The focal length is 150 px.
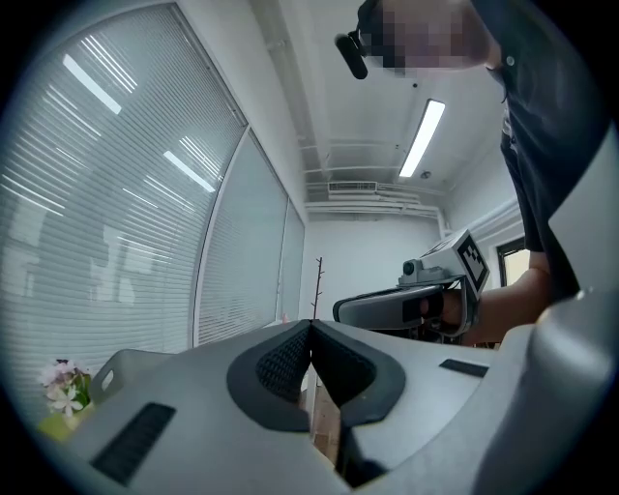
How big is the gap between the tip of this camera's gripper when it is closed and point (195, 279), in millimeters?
784

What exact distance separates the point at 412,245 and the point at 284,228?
2.517m

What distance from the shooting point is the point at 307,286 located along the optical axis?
260.2 centimetres

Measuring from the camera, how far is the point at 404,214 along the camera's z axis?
259.4cm

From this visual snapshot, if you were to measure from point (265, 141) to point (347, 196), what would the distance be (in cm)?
183.3

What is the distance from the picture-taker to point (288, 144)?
1.754m

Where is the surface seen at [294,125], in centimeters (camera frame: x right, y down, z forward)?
(-23.5, -192.0, 187.5)

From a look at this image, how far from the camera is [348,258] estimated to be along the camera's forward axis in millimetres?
2688

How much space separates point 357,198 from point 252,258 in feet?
7.361

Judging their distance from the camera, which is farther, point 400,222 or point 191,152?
point 400,222

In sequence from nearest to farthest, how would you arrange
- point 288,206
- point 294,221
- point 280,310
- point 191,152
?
point 191,152 < point 280,310 < point 288,206 < point 294,221

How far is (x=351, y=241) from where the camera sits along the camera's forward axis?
2795mm

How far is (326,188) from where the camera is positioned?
2.956 m

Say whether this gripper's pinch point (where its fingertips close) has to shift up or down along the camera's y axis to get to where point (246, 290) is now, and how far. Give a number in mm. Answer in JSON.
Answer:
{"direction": "down", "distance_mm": 271}

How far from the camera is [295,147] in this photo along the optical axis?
204.3cm

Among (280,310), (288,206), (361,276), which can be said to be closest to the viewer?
(280,310)

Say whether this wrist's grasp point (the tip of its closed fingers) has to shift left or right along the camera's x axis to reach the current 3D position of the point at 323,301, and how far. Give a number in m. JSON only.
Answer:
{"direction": "right", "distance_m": 0.238}

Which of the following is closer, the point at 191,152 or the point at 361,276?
the point at 191,152

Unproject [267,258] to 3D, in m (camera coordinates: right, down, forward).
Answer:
(-0.411, 0.102, 1.390)

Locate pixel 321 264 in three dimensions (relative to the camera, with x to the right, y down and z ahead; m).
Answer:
(0.224, 0.304, 2.713)

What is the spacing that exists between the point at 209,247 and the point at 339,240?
7.935 ft

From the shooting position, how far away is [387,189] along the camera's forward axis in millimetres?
2557

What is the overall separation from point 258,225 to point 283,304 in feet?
3.580

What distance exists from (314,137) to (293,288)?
7.761 feet

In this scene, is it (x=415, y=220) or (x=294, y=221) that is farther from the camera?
(x=415, y=220)

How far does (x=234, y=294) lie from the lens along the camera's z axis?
0.912m

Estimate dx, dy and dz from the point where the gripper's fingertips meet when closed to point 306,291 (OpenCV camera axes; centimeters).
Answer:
(-7.1, 73.0, 246.7)
